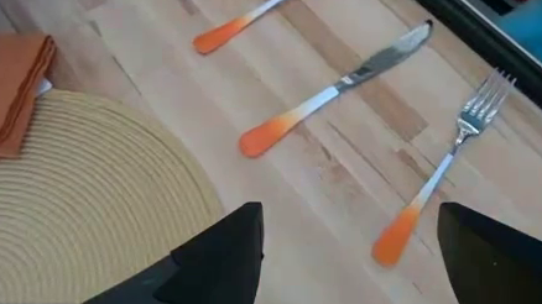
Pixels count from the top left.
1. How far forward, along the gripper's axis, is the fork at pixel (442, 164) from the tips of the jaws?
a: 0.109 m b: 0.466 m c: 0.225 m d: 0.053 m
c
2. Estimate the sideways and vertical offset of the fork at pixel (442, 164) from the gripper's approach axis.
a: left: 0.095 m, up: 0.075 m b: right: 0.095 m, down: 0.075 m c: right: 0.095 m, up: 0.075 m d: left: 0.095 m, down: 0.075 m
b
